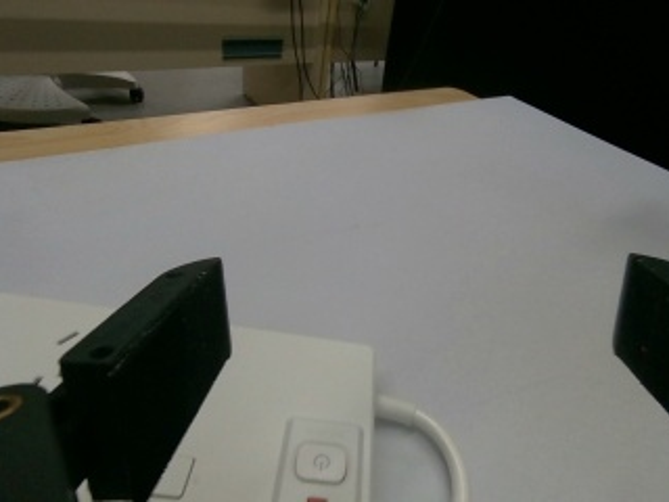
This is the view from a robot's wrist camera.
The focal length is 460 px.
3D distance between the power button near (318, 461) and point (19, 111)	172.3 cm
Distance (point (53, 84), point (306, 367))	180.0 cm
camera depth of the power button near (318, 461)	16.3 cm
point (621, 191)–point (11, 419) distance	51.4 cm
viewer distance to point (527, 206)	38.9 cm
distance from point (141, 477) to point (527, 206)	38.4 cm
